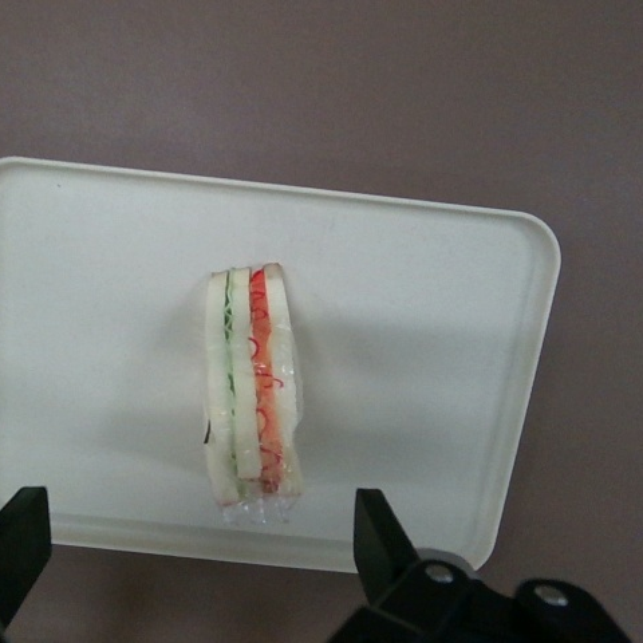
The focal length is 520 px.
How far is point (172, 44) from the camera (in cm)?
31.4
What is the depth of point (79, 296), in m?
0.346
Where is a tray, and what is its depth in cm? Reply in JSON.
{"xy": [421, 300], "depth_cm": 34.4}
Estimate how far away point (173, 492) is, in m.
0.375
